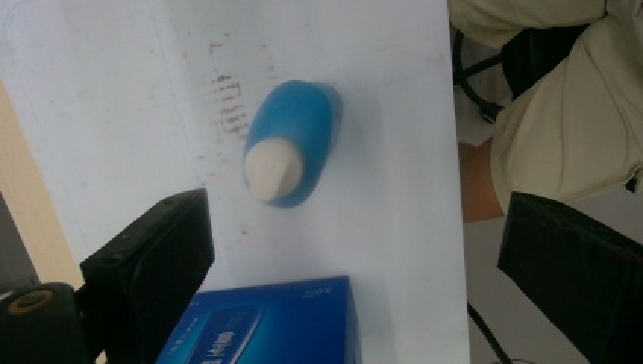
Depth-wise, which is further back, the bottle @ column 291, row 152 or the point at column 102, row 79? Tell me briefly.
The more distant is the point at column 102, row 79.

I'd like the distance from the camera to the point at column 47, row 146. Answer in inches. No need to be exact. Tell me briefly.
15 inches.

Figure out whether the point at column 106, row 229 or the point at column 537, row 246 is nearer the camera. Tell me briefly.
That would be the point at column 537, row 246.

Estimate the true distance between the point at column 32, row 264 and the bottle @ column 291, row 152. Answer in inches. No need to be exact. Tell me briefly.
Roughly 20 inches in a straight line.

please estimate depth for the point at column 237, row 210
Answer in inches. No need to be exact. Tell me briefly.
16 inches, roughly.

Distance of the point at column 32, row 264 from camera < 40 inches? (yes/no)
yes

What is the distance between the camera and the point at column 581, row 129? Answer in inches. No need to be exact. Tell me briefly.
Estimated at 17 inches.

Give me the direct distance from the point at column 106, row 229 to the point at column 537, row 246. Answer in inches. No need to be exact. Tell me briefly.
Roughly 19 inches.

